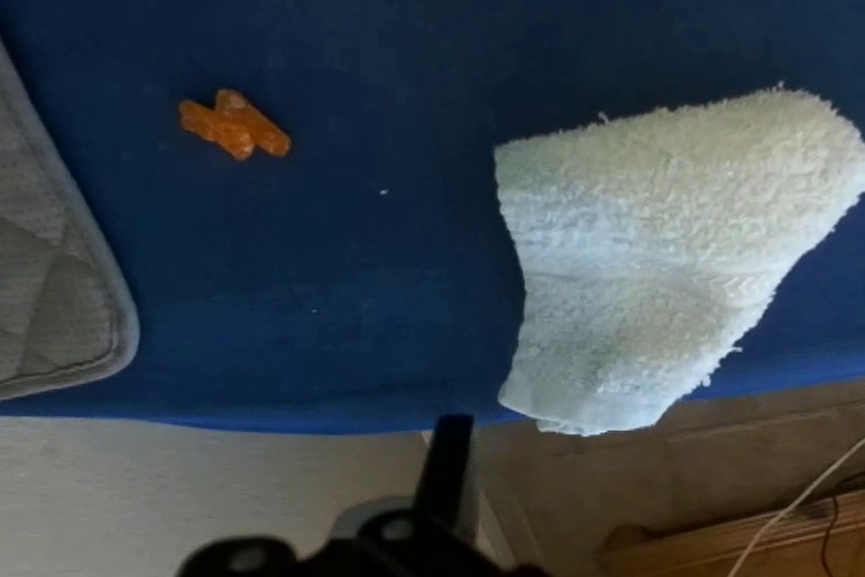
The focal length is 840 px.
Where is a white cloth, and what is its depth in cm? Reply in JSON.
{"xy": [647, 254], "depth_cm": 29.2}
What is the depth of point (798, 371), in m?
0.34
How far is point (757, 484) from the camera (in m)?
1.40
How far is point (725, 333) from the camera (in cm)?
30.0
